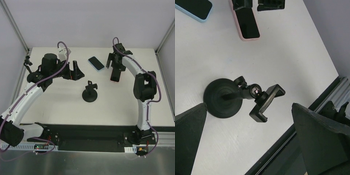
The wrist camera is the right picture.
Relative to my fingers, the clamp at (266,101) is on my right.
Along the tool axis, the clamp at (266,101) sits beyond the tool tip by 5.8 centimetres.
